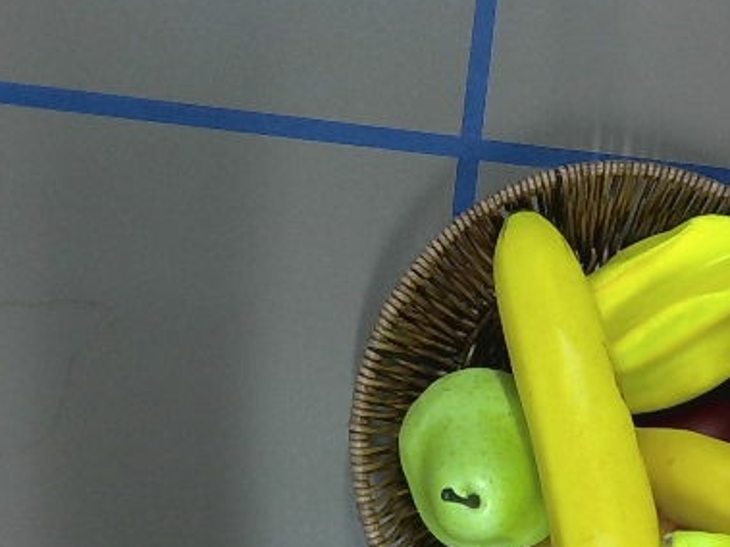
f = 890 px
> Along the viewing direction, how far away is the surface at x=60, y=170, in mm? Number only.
412
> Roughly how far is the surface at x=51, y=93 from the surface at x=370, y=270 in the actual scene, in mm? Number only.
165
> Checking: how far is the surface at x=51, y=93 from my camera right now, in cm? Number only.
41.2
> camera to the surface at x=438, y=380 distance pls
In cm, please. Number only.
37.3
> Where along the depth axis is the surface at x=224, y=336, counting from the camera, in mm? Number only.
413
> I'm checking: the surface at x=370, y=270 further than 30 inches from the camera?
no
